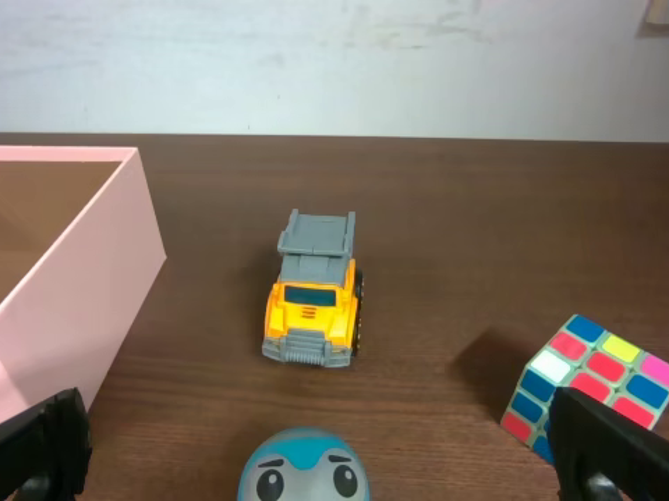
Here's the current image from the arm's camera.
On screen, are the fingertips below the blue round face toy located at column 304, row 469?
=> Nope.
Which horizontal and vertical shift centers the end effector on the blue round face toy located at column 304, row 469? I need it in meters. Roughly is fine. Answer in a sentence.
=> You'd go 0.00 m to the left and 0.09 m down.
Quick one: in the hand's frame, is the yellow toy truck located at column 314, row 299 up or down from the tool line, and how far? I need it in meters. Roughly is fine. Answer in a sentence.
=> The TCP, moving up or down in the end effector's frame to center on the yellow toy truck located at column 314, row 299, needs to go 0.07 m down.
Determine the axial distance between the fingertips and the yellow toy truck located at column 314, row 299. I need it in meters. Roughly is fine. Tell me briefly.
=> 0.17 m.
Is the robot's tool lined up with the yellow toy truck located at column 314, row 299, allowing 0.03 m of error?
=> Nope.
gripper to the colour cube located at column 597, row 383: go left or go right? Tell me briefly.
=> Going by the photo, right.
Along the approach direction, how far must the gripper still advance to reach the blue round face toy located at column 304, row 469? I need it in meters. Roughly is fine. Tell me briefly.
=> Looks like 0.06 m.
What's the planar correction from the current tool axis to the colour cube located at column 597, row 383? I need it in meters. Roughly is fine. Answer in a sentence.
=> Aligning the claw with the colour cube located at column 597, row 383 in the tool frame takes 0.14 m to the right and 0.08 m down.
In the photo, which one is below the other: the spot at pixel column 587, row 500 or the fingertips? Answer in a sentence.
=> In the photo, the spot at pixel column 587, row 500 is below the fingertips.
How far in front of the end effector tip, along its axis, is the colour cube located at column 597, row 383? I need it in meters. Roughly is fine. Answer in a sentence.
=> I'd say 0.10 m.
